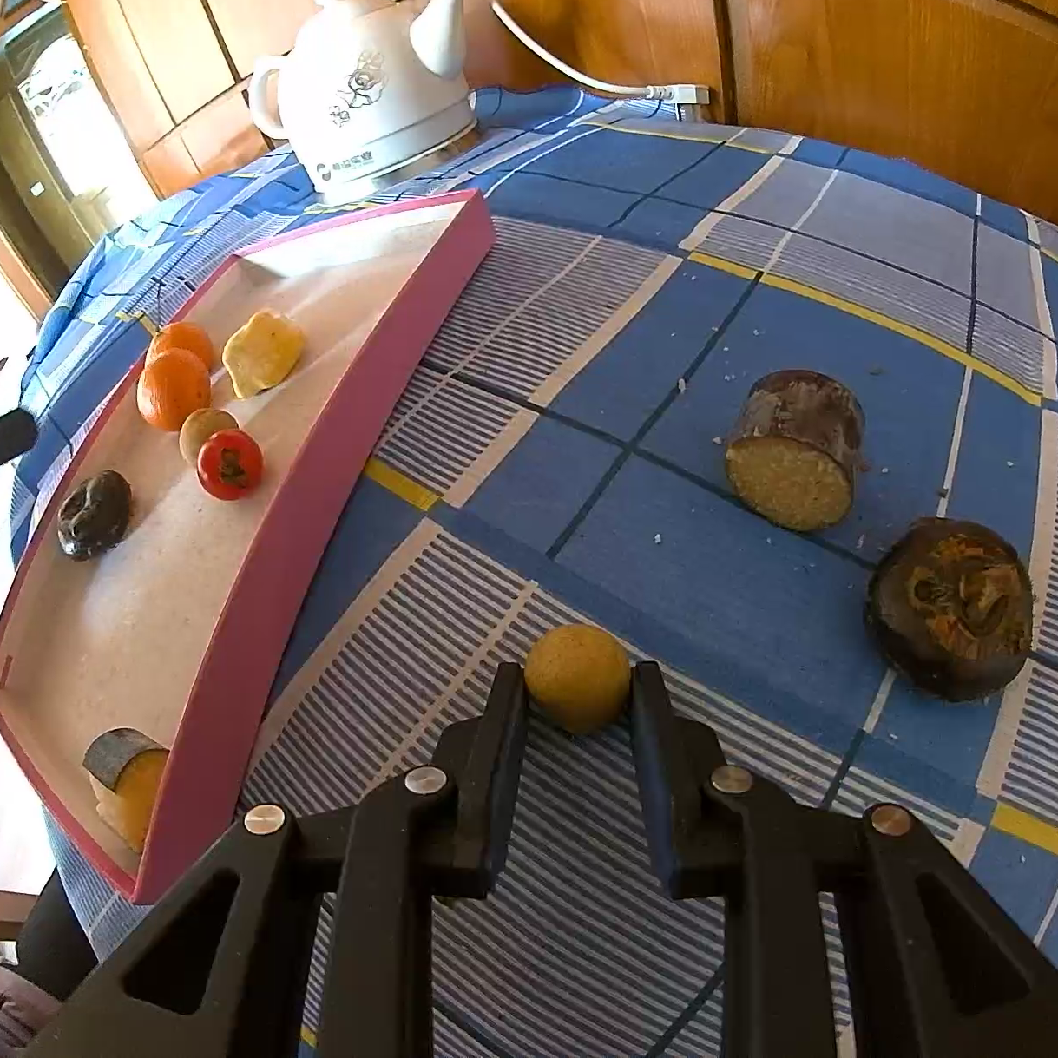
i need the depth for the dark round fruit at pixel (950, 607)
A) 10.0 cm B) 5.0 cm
A) 10.0 cm

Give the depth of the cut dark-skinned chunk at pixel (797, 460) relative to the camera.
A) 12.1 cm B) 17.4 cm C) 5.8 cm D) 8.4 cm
A) 12.1 cm

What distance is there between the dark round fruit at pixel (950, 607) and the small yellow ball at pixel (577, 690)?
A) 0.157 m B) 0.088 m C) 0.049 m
B) 0.088 m

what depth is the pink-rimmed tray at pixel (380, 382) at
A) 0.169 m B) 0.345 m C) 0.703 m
A) 0.169 m

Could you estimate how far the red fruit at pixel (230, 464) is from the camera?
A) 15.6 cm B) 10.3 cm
A) 15.6 cm

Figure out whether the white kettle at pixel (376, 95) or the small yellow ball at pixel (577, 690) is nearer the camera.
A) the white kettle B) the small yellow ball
B) the small yellow ball

